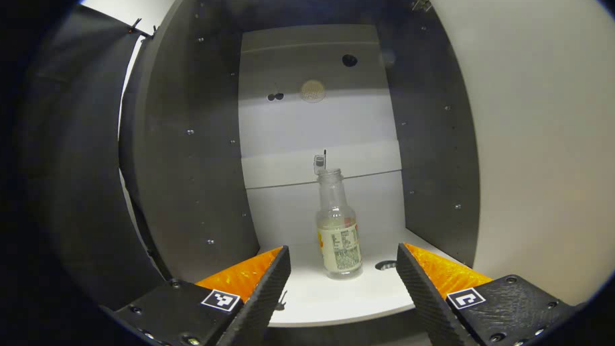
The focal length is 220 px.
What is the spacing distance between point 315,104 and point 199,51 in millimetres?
263

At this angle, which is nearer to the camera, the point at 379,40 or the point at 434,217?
the point at 434,217

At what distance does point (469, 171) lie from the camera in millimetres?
205

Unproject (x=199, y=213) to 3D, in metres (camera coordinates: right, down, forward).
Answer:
(-0.139, 0.060, 0.247)

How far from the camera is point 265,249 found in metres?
0.43

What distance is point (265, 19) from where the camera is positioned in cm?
36.6

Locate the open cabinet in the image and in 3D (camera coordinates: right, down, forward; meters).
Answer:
(189, 132), at (-0.154, -0.054, 0.242)

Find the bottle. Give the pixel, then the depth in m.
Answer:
(337,226), 0.286 m

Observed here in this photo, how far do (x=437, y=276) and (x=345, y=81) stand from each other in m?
0.44

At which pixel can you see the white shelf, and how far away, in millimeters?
[336,303], 229 millimeters

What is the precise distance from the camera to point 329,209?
0.978ft

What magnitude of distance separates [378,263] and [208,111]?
0.39 metres

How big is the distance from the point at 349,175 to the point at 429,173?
0.16 meters

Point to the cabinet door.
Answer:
(544, 132)

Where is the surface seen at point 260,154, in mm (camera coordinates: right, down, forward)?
(-95, -41, 427)

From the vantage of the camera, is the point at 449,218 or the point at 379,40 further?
the point at 379,40

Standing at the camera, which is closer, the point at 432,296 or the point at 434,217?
the point at 432,296

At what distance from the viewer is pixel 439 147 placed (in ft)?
0.88

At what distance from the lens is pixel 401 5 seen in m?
0.25

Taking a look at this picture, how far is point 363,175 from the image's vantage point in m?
0.42

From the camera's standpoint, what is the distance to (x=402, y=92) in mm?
354
